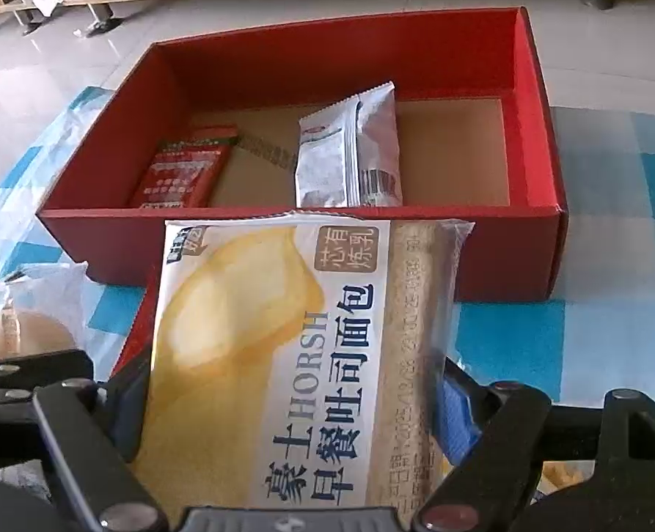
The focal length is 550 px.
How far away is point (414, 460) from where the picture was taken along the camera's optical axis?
11.6 cm

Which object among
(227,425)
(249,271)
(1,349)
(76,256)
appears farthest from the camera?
(76,256)

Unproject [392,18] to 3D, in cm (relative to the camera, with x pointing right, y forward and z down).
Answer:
(4.6, 34.4, -16.7)

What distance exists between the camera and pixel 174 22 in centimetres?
110.3

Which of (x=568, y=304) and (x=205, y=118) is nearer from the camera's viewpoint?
(x=568, y=304)

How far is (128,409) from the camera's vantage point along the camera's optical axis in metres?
0.11

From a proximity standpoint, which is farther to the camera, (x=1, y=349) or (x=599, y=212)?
(x=599, y=212)

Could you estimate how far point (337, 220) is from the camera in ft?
0.48

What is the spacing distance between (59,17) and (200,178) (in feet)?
4.52

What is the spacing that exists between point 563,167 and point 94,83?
3.377 ft

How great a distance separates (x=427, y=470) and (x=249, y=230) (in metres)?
0.08

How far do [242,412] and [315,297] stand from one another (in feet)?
0.11

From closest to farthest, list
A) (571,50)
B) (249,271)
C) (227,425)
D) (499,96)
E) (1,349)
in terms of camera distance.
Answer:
1. (227,425)
2. (249,271)
3. (1,349)
4. (499,96)
5. (571,50)

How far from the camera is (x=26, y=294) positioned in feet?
0.61

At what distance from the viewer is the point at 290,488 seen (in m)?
0.12

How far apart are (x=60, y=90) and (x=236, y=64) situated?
898 mm

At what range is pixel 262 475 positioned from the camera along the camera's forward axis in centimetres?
11.6

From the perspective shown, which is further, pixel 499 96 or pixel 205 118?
pixel 205 118

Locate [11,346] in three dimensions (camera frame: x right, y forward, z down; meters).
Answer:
(-0.110, 0.169, 0.030)

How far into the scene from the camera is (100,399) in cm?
10.0

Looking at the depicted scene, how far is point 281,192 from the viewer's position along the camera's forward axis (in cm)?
35.5

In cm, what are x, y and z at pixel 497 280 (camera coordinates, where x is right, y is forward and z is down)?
(8.4, 26.1, 0.8)

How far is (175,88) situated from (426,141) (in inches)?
8.16
